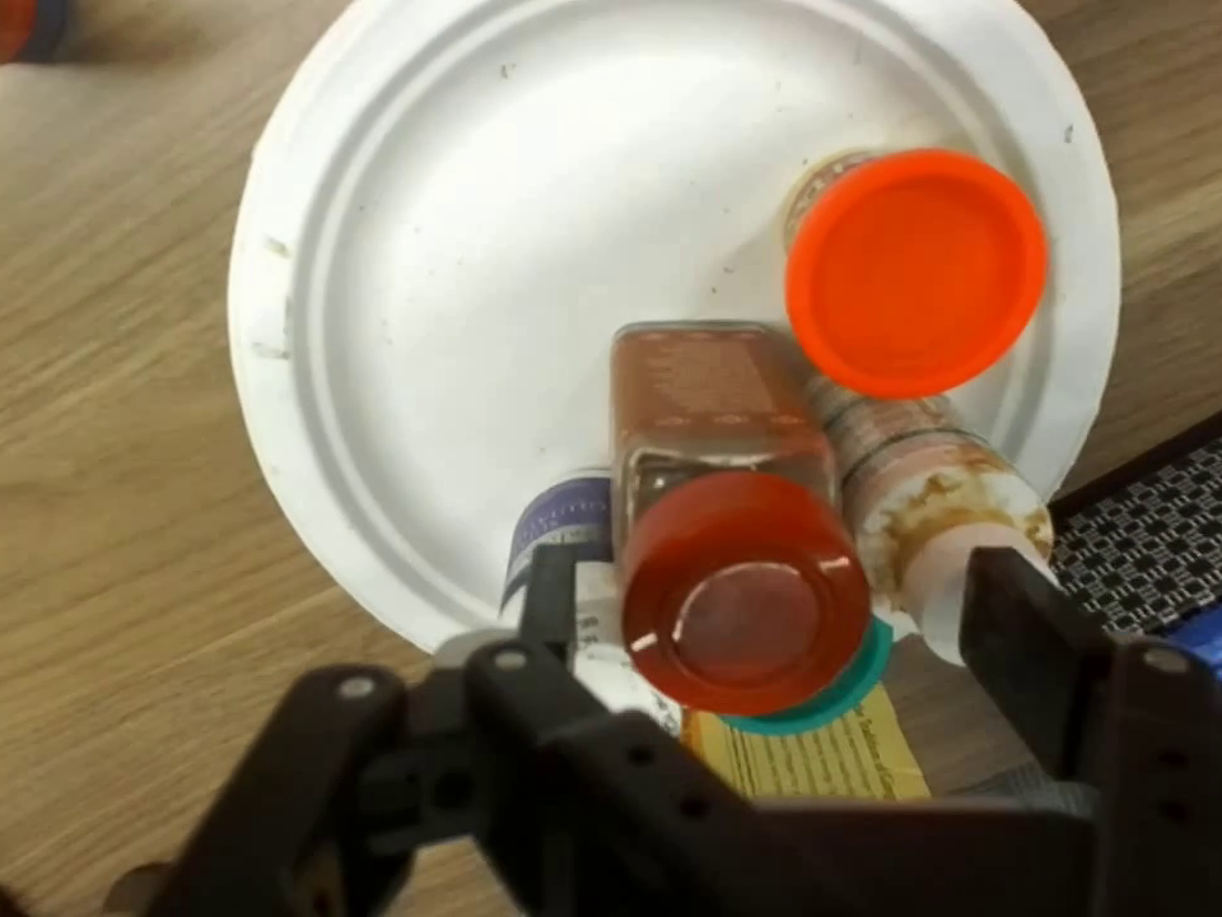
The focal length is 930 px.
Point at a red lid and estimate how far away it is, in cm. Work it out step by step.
Location: (747, 590)
Edge pixels: (624, 593), (868, 593)
Span in pixels = 868 − 624 = 244 px
Actual span ≈ 4.1 cm
Depth = focal length × actual span / span in pixels = 930 × 4.1 / 244 = 15.6 cm
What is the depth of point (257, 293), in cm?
22.3
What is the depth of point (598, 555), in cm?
20.5
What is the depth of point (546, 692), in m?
0.113
